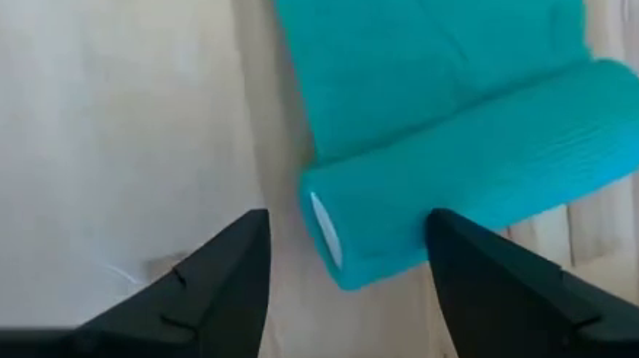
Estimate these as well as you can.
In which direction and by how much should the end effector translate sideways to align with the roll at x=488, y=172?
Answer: Right: 3.1 centimeters.
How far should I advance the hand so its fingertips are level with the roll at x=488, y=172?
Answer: 0.7 centimeters.
